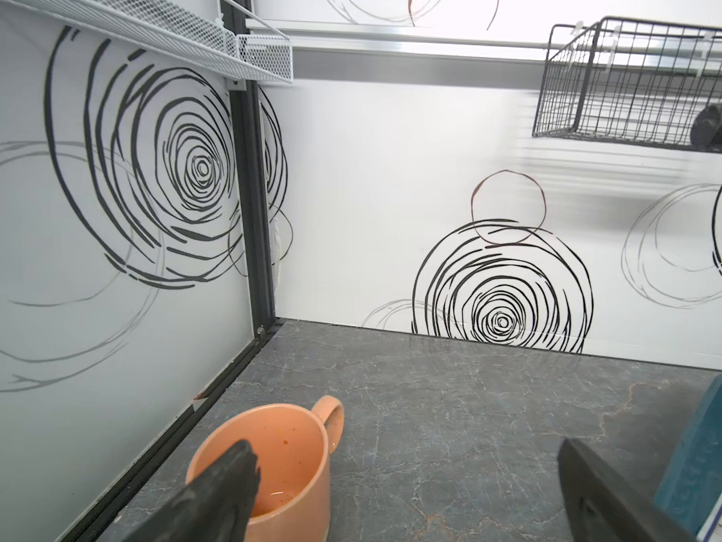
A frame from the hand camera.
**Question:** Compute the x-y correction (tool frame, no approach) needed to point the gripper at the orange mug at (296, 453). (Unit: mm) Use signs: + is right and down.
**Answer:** [-90, 161]

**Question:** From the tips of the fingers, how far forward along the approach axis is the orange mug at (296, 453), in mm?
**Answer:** 109

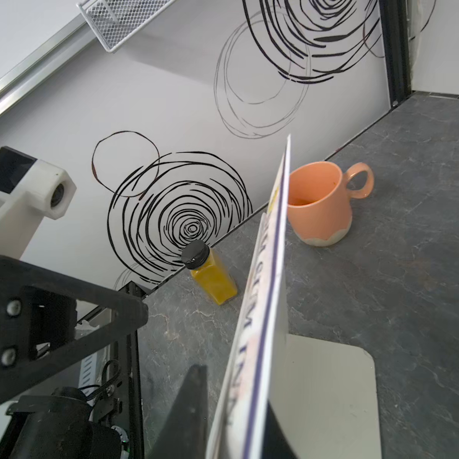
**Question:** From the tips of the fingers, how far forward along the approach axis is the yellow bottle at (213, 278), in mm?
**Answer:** 254

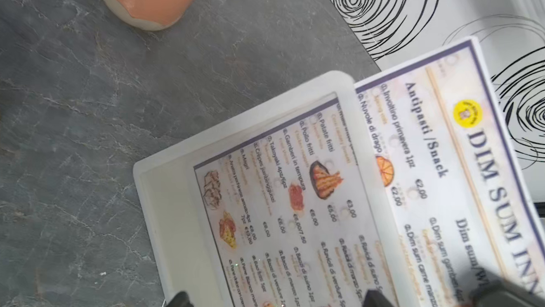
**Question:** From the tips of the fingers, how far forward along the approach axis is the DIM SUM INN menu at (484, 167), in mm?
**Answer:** 50

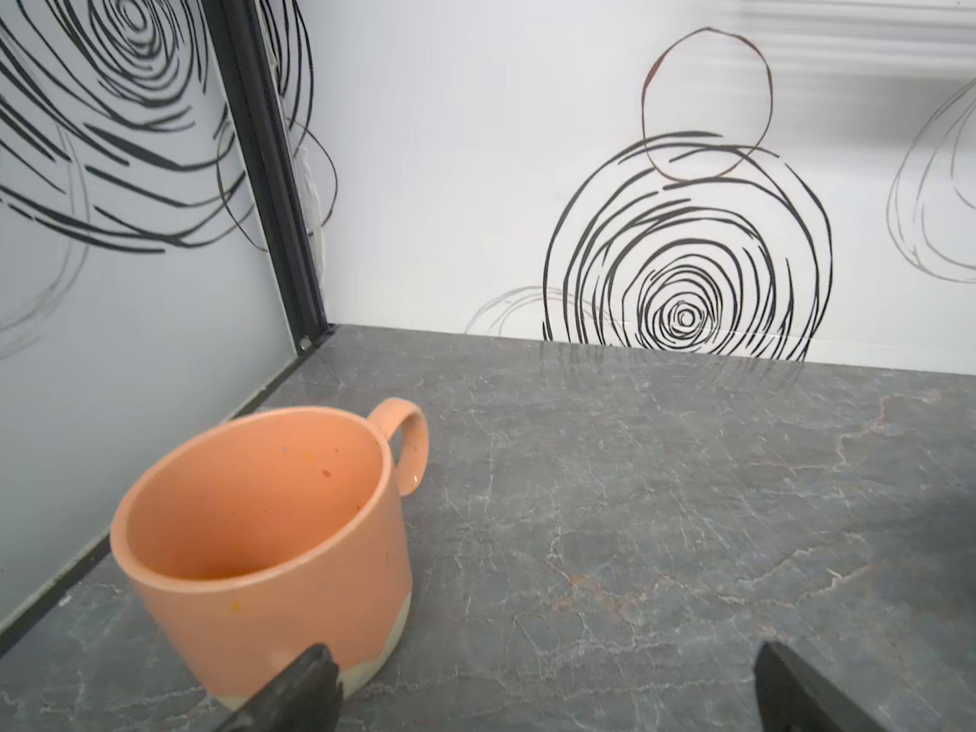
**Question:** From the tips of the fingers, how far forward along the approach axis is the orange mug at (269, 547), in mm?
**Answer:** 99

